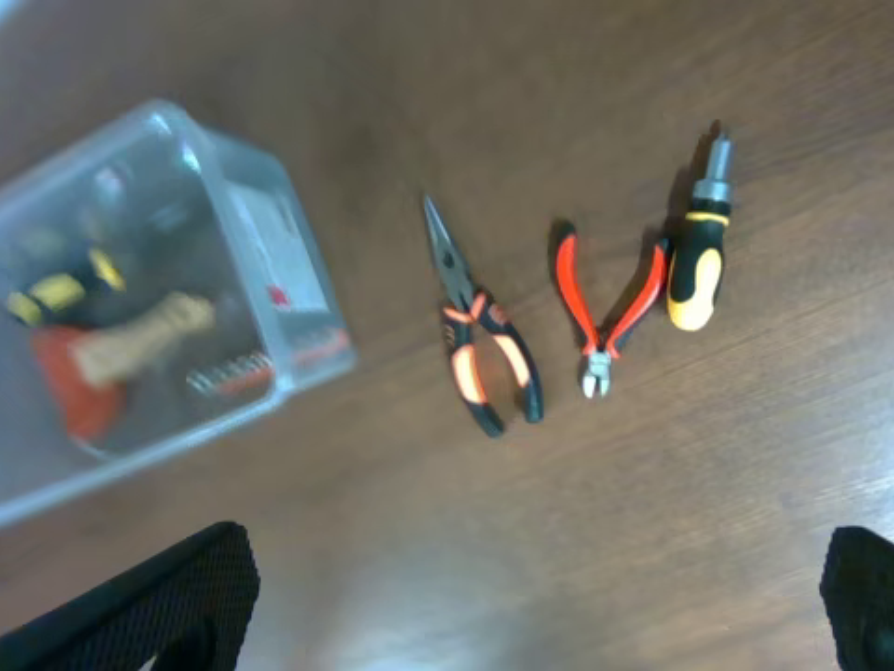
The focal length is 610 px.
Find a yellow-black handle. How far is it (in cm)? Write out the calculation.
Position in the image: (699, 261)
Opposite edges: (686, 328), (707, 203)
Apparent size = √((707 − 686)² + (328 − 203)²) = 127 px
Real size ≈ 7.3 cm
Distance from the camera = focal length × real size ÷ apparent size = 610 × 7.3 ÷ 127 = 35.1 cm
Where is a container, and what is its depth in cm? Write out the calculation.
Position in the image: (157, 213)
Opposite edges: (39, 168), (162, 460)
Apparent size = √((162 − 39)² + (460 − 168)²) = 317 px
Real size ≈ 22.8 cm
Distance from the camera = focal length × real size ÷ apparent size = 610 × 22.8 ÷ 317 = 43.9 cm
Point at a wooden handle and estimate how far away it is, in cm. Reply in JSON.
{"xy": [116, 351], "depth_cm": 46.8}
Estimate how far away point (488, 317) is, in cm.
39.3
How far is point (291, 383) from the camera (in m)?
0.34
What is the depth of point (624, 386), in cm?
39.1
